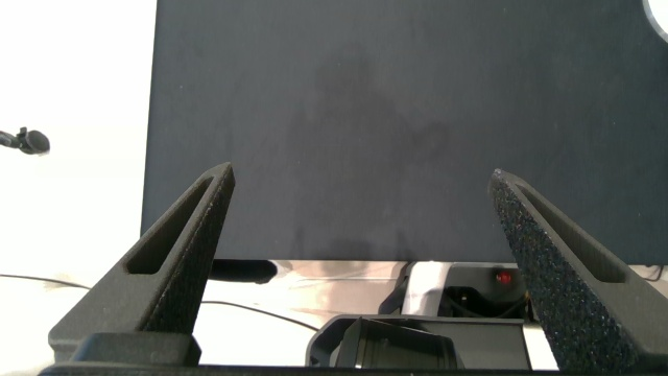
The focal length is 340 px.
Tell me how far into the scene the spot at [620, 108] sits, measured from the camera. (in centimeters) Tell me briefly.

It's roughly 35.2 centimetres from the lens.

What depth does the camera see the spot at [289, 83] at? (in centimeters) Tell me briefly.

The depth is 37.6 centimetres.

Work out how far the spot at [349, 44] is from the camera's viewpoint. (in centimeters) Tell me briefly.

37.6 centimetres from the camera.

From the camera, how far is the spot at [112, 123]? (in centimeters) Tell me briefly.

About 40.5 centimetres from the camera.

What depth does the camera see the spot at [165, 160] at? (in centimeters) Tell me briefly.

That's 37.5 centimetres.

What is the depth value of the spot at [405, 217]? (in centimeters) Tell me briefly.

Around 35.6 centimetres.

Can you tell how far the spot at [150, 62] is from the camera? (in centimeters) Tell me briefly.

Depth: 40.9 centimetres.

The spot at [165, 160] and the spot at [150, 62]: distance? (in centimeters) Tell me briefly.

Around 13.2 centimetres.

